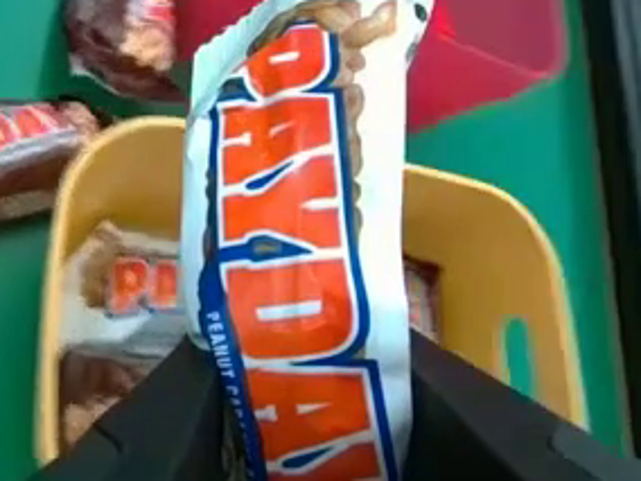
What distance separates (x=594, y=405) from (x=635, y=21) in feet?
0.667

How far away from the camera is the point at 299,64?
9.6 centimetres

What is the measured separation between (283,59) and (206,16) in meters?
0.149

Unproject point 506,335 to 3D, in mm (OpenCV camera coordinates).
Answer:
(61, 32, 254)

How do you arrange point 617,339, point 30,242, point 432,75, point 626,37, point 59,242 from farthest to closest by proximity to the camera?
1. point 626,37
2. point 617,339
3. point 432,75
4. point 30,242
5. point 59,242

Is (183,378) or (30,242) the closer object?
(183,378)

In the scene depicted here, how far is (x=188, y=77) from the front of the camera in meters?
0.243

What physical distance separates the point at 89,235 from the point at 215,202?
12.6cm

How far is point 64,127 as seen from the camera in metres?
0.207

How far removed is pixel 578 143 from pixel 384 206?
303 millimetres

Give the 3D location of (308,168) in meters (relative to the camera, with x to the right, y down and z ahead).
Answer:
(-0.002, -0.009, 0.090)

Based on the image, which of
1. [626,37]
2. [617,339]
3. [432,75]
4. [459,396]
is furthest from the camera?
[626,37]

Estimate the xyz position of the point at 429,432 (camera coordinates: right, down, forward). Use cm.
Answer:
(1.2, 2.1, 8.4)

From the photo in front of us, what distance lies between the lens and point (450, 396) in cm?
8.2

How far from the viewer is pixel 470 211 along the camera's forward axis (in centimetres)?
24.0

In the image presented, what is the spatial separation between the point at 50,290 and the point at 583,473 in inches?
4.70

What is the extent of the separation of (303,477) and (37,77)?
0.611ft

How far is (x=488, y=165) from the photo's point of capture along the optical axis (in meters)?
0.329

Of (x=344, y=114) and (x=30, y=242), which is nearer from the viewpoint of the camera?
(x=344, y=114)

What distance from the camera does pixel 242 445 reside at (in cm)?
8.7

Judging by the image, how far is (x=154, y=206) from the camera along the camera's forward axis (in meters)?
0.212

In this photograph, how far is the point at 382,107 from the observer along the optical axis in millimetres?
95

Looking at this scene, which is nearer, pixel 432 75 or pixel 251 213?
pixel 251 213
